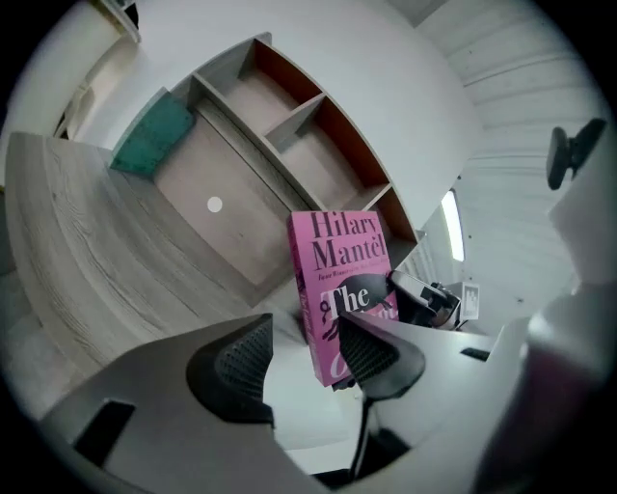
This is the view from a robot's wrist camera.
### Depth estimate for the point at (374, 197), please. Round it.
about 38 cm

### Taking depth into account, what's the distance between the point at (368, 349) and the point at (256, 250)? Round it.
about 46 cm

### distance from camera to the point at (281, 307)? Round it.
about 54 cm

